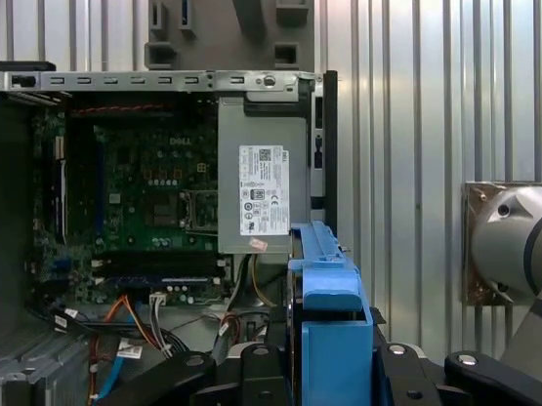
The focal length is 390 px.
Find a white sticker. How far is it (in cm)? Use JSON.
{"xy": [263, 164], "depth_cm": 33.6}
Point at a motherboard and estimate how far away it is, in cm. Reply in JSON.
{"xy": [126, 205], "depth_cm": 47.4}
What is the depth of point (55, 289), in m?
0.461
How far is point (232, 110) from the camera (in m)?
0.335
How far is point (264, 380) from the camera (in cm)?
9.5
